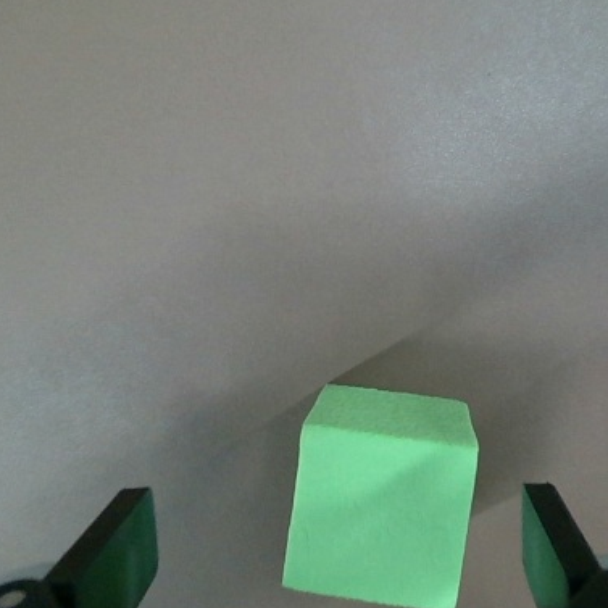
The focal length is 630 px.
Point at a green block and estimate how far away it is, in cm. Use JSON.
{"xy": [386, 458], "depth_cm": 20.9}
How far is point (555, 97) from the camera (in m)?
0.252
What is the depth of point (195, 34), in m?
0.257
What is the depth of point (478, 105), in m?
0.254
